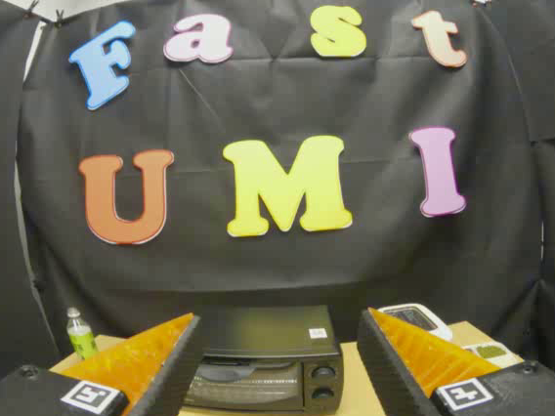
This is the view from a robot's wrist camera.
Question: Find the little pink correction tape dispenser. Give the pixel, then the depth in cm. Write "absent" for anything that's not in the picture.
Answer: absent

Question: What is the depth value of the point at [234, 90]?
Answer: 92.1 centimeters

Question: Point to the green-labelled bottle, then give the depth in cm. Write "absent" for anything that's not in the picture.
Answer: [81, 334], 56.6 centimeters

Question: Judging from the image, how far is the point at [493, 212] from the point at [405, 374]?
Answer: 102.9 centimeters

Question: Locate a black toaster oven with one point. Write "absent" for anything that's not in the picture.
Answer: [268, 359]

